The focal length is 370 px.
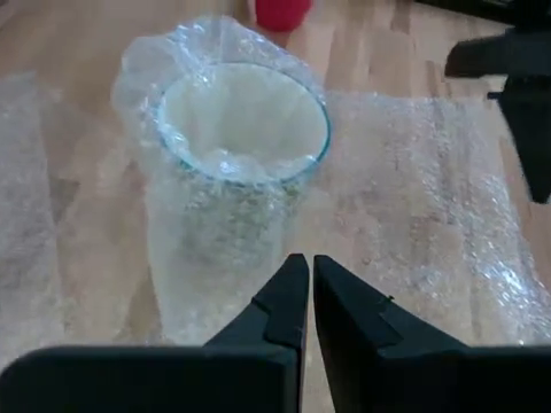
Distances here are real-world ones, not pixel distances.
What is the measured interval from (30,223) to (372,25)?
408mm

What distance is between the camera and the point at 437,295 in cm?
26.4

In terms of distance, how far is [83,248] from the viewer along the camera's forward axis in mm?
249

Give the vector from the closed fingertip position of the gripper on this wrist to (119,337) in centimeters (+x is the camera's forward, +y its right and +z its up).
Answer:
(11.3, -10.5, -5.9)

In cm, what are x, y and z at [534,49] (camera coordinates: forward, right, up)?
(20.1, 14.2, 8.6)

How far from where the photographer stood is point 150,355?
0.034 meters

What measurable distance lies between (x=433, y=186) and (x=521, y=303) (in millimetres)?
111

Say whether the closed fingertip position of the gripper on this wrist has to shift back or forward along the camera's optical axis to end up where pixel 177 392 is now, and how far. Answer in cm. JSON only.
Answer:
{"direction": "back", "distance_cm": 7.4}

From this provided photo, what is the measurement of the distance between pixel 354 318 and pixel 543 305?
27.9 cm

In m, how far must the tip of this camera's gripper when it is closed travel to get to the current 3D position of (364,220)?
0.190

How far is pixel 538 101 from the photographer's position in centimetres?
21.6

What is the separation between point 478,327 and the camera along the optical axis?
10.05 inches

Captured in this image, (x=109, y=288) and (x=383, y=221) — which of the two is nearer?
(x=109, y=288)

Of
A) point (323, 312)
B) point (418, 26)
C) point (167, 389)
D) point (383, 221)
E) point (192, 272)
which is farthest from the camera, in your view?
point (418, 26)

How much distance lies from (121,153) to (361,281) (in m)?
0.260

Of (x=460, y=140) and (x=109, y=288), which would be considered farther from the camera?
(x=460, y=140)

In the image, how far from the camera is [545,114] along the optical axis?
0.719ft

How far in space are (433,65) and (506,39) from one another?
8.90 inches

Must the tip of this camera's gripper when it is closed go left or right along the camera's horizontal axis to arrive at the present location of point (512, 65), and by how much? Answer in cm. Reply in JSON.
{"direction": "right", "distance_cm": 11.7}

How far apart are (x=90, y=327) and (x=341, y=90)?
0.298 metres

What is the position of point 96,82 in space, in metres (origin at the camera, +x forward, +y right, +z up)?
(0.333, -0.160, 0.111)

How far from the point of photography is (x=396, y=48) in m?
0.421

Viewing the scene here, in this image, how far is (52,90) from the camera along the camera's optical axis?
12.67 inches

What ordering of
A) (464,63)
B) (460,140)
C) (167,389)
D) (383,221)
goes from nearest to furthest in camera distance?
(167,389) → (464,63) → (383,221) → (460,140)

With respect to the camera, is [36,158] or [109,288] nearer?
[109,288]

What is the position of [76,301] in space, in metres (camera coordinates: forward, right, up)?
(0.231, -0.124, -0.059)

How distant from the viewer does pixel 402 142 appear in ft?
1.117
